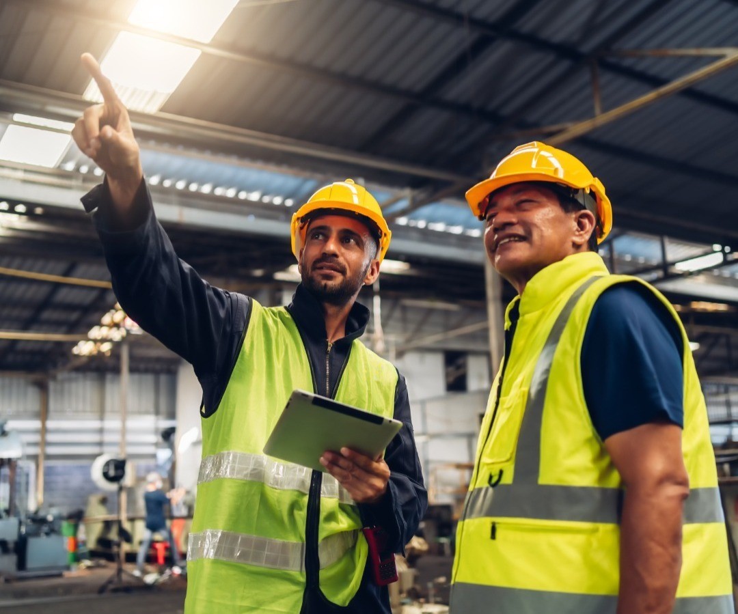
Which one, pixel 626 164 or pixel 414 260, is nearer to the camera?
pixel 626 164

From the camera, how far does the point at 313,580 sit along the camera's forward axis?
219 cm

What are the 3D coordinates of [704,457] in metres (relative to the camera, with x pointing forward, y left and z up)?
(1.70, -0.79, -0.35)

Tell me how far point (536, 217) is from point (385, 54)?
6309 mm

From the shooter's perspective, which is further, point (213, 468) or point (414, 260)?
point (414, 260)

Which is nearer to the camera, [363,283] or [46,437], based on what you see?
[363,283]

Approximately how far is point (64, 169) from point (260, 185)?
274cm

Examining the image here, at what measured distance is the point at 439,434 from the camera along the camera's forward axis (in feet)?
62.7

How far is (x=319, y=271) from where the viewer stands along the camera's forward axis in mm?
2672

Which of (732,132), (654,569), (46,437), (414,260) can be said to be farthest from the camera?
(46,437)

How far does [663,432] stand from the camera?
60.2 inches

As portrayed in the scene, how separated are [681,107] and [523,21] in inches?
118

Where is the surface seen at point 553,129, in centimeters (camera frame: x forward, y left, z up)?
(889, -227, 219)

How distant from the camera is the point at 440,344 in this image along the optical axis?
21234 mm

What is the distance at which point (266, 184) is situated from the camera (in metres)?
11.0

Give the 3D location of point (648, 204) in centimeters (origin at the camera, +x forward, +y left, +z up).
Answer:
(1205, -466, 171)

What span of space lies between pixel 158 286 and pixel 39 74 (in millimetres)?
6476

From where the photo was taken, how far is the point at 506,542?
167cm

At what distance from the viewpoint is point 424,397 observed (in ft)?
69.5

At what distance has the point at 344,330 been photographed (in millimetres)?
2814

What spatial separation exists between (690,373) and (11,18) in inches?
276

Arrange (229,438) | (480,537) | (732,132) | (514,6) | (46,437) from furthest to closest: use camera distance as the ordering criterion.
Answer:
(46,437)
(732,132)
(514,6)
(229,438)
(480,537)

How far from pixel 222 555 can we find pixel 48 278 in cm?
1148
